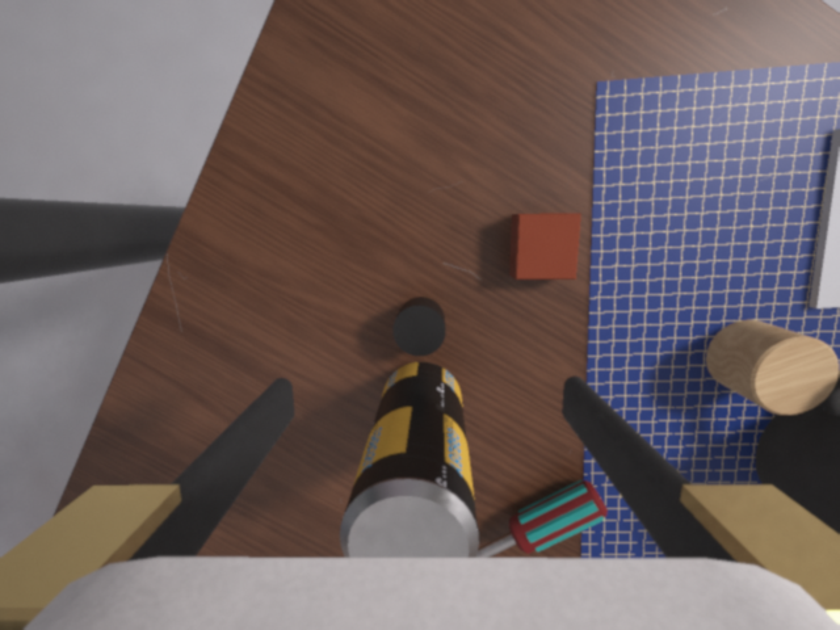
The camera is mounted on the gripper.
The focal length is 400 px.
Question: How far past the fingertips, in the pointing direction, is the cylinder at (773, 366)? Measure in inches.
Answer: 2.8in.

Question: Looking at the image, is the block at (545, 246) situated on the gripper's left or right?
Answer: Right.

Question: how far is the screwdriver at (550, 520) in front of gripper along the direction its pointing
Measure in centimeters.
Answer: 9.5cm.

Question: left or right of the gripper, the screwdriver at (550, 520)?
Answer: Right.

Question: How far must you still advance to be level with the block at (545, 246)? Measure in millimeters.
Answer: 94mm.

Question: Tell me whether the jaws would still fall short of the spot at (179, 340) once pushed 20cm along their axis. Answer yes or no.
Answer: No.

